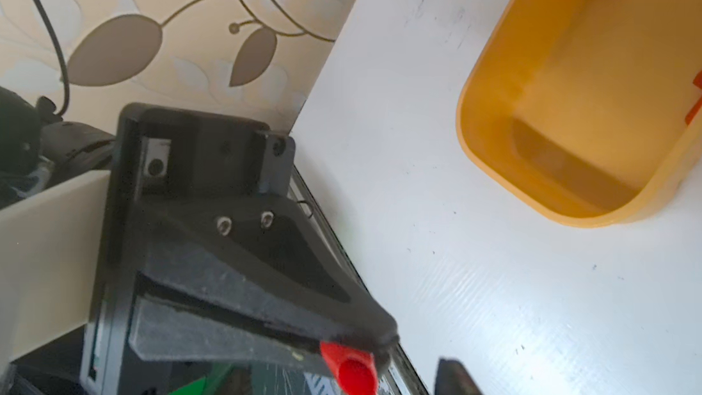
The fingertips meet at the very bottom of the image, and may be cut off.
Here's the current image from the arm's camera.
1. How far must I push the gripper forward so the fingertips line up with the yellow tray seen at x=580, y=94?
Approximately 27 centimetres.
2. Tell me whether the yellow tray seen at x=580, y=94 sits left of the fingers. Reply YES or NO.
NO.
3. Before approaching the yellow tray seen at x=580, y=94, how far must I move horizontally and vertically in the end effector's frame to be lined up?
20 centimetres right and 3 centimetres down.
